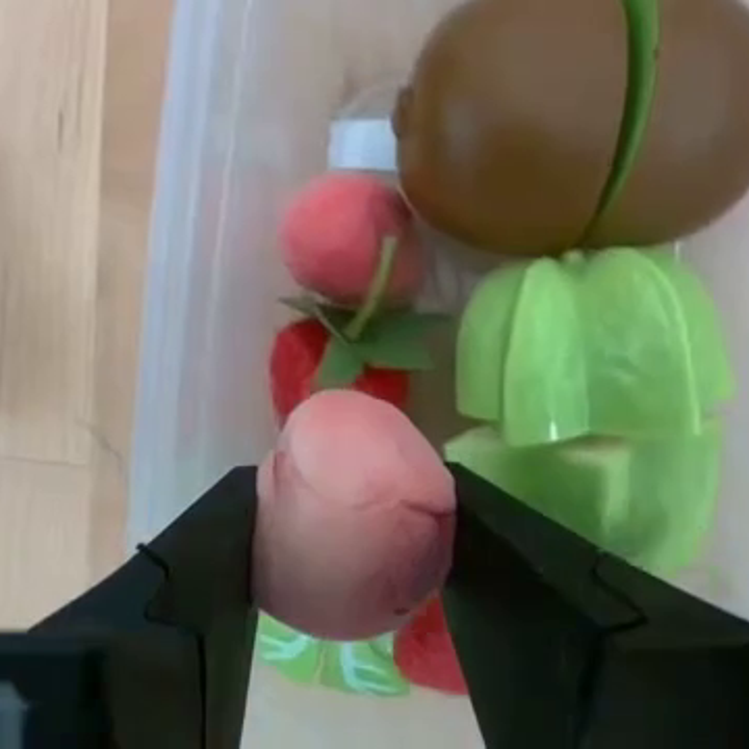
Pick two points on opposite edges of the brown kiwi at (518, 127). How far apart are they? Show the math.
True span ≈ 4.0 cm
Endpoints: (394, 127), (618, 127)
Span in pixels = 618 - 394 = 224 px
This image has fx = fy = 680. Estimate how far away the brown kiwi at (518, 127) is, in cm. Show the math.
Depth = focal length · true span / span in pixels = 680 · 4.0 / 224 = 12.1 cm
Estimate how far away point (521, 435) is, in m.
0.114
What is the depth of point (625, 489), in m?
0.114
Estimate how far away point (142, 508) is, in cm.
19.1
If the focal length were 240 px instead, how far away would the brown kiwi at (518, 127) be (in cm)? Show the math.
Depth = focal length · true span / span in pixels = 240 · 4.0 / 224 = 4.3 cm
